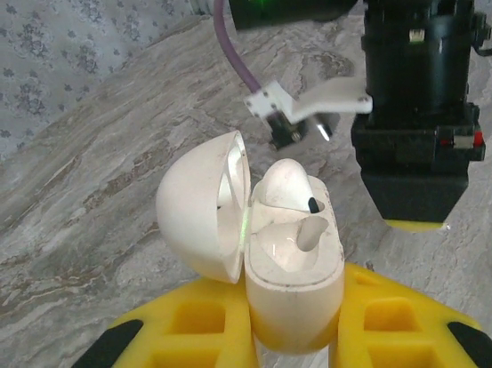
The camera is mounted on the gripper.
The width across the round whitish charging case works out to 0.045 m.
